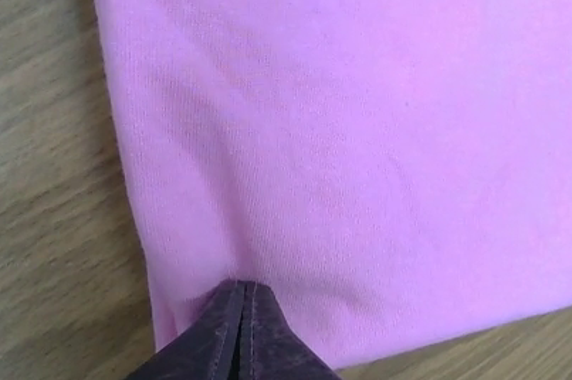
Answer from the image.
Question: Along the gripper's pointing direction, how far is the fingertip plane from the pink cloth at (420,97) (cm)?
Answer: 4.1 cm

Question: am I lined up on the pink cloth at (420,97) to within 3 cm
(yes/no)
Answer: no

